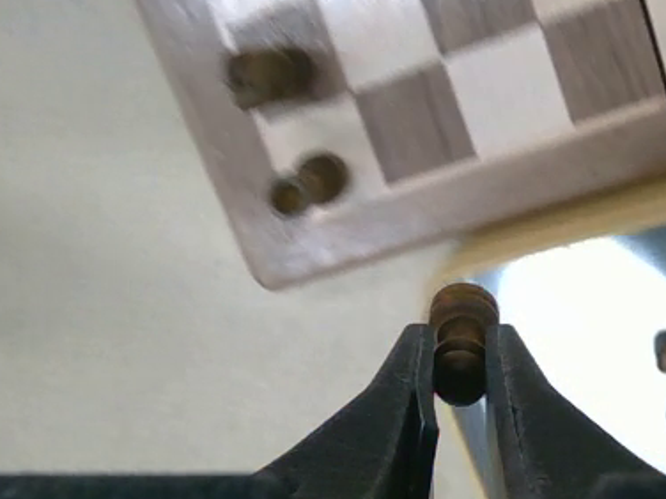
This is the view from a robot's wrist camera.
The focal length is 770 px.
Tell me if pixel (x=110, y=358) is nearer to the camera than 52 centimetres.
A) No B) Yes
B
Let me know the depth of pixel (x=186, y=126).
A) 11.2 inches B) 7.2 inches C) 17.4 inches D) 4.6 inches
A
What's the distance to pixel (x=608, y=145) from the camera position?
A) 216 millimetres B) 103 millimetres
A
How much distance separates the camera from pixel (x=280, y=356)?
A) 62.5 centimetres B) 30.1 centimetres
B
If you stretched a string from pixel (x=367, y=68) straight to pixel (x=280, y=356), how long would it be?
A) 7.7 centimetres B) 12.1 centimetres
B
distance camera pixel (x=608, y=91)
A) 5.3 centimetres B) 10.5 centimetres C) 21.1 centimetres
C
